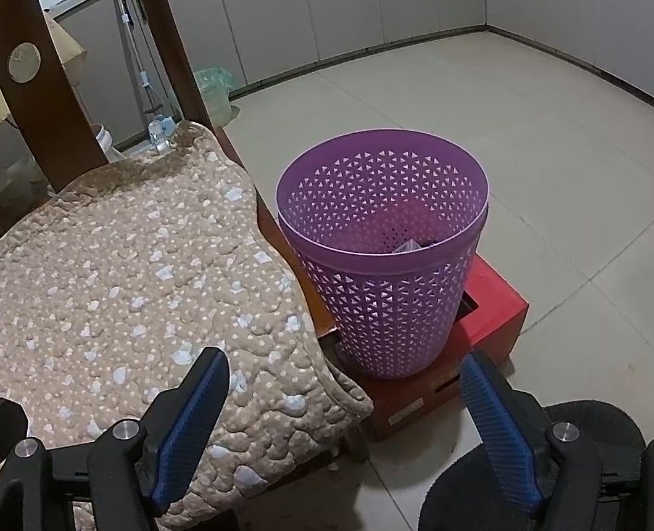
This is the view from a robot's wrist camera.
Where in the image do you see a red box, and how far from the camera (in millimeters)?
(x=493, y=314), 522 millimeters

